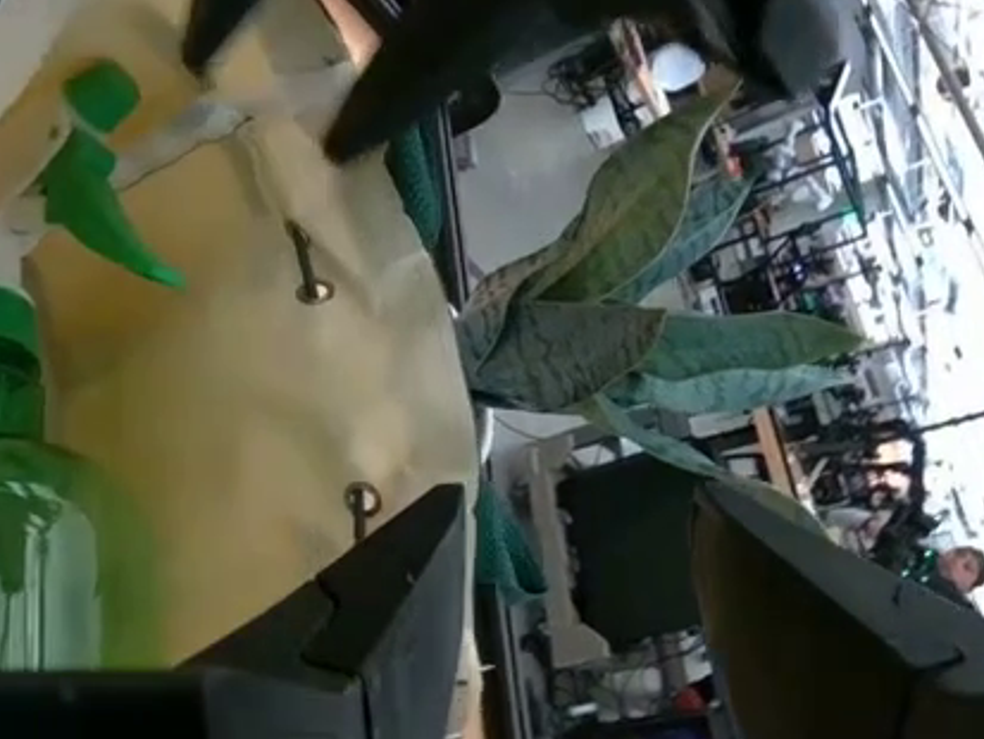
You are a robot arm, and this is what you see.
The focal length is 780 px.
vertical offset, wrist-cam image, gripper line to the green plastic spray bottle
Answer: Down by 0.051 metres.
Looking at the image, how far left or right of the fingertips is the gardening bag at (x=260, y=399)?
Answer: Left by 0.075 metres.
How far is the green plastic spray bottle displaced sideways from the gripper fingers?
Answer: Left by 0.107 metres.
If the gripper moves 0.022 metres in the direction it points, is it still short of the green plastic spray bottle, or not?
Answer: Yes.
